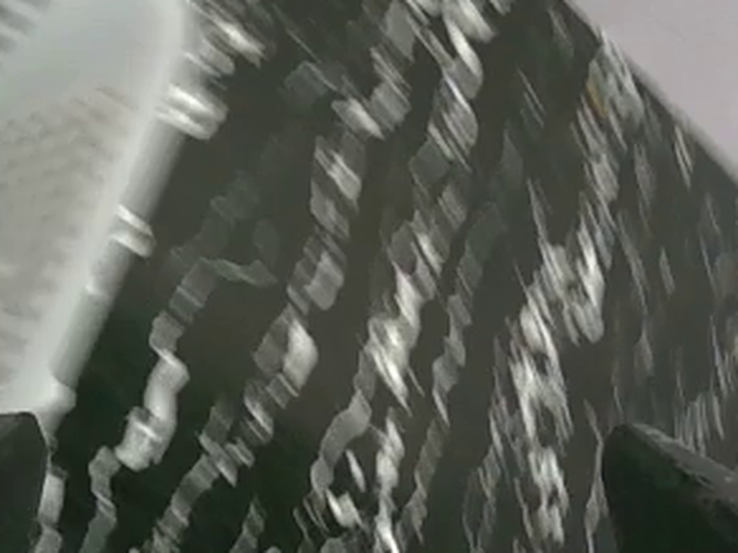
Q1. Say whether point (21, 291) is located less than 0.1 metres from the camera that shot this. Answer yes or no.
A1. no

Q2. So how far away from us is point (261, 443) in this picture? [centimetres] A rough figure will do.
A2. 45 centimetres

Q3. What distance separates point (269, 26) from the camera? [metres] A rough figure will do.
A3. 0.51 metres

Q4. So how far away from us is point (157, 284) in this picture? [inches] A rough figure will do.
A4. 17 inches

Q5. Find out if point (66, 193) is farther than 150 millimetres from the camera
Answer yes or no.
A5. yes

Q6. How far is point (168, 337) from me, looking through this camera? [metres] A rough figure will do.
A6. 0.43 metres

